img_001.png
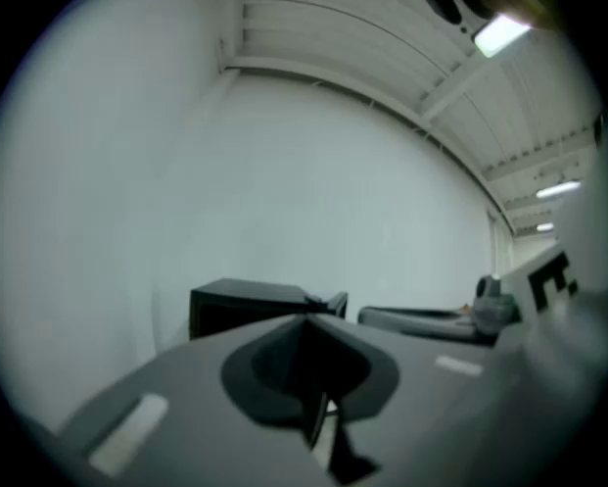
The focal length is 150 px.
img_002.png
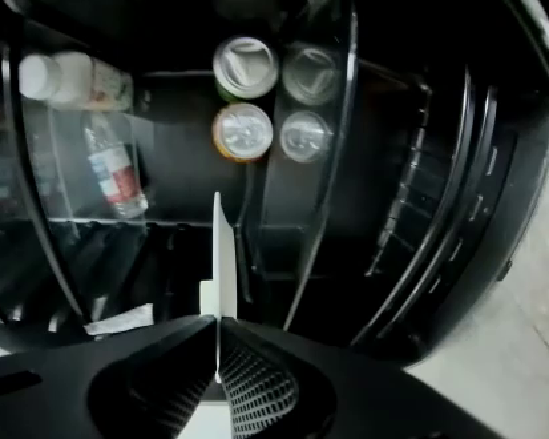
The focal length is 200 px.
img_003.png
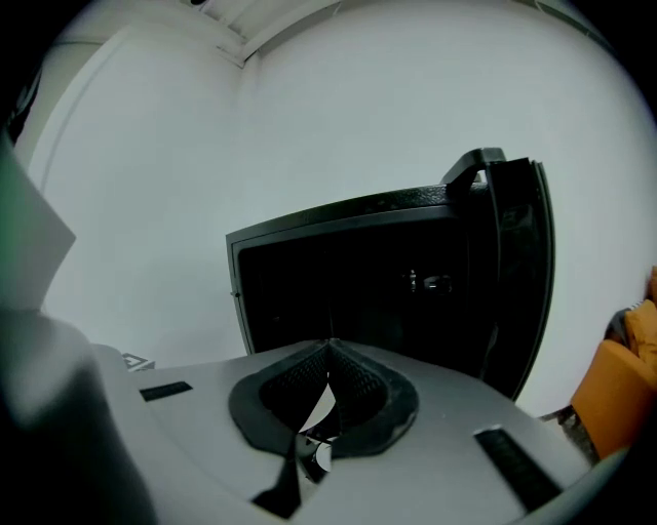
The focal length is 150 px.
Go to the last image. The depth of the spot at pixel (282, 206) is 621 mm.
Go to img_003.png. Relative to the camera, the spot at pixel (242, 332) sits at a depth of 262 mm.
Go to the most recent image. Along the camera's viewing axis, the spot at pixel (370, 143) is 439 mm out.
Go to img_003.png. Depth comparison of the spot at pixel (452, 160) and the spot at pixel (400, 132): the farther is the spot at pixel (400, 132).
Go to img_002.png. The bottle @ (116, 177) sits 241 mm from the camera.
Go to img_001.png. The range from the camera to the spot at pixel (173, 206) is 623 mm.
